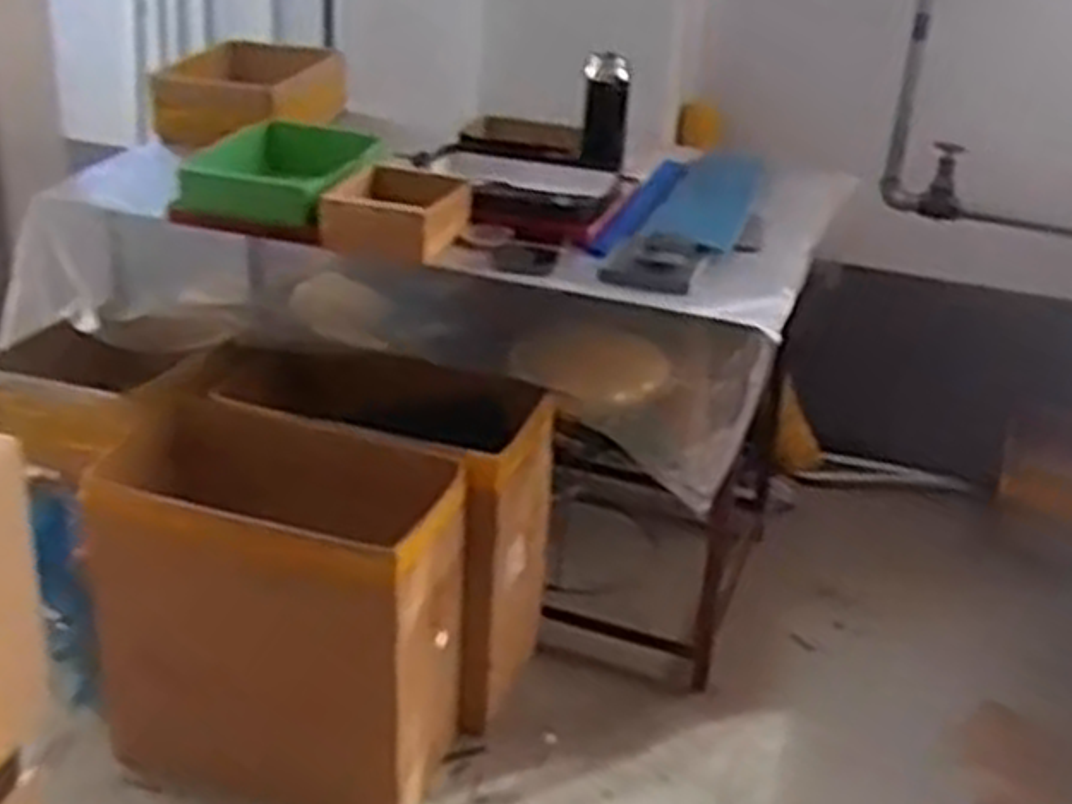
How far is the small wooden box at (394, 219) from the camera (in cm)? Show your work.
Edge pixels: (320, 199), (469, 223)
Physical size ≈ 22.6 cm
Size in the image = √((469 − 320)² + (223 − 199)²) = 151 px
Focal length ≈ 1310 px
Distance from the camera = focal length × physical size ÷ size in the image = 1310 × 22.6 ÷ 151 = 196.1 cm
